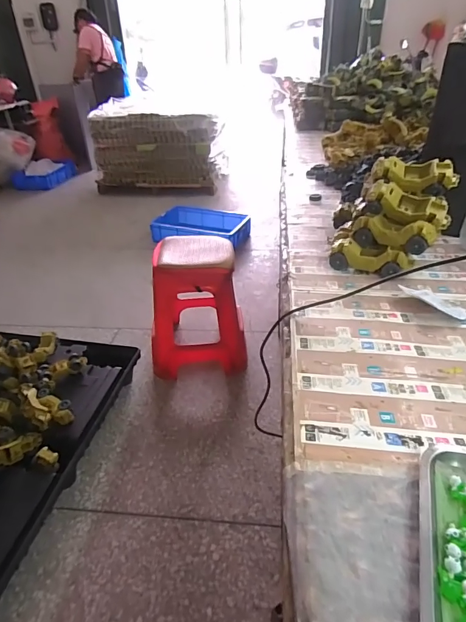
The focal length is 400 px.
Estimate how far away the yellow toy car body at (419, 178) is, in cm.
87.5
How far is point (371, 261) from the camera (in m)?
0.84
